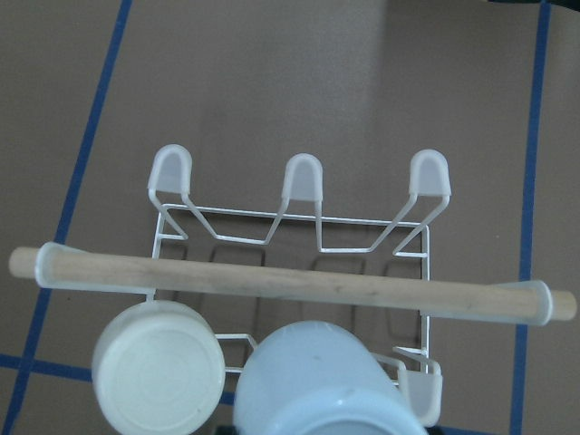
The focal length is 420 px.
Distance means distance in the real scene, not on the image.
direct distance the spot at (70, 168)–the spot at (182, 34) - 161 mm
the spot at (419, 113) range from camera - 387 mm
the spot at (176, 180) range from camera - 210 mm
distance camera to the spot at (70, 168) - 371 mm
